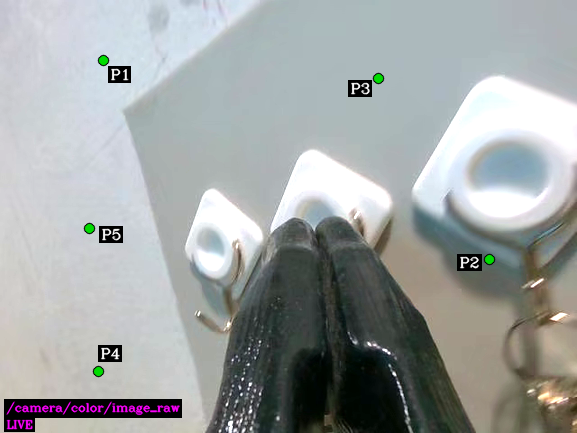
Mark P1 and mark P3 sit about 7.6 inches from each other.
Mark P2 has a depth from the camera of 4.3 inches.
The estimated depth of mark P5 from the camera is 11.6 inches.
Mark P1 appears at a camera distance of 9.3 inches.
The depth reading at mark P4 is 12.5 inches.
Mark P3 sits 5.0 inches from the camera.
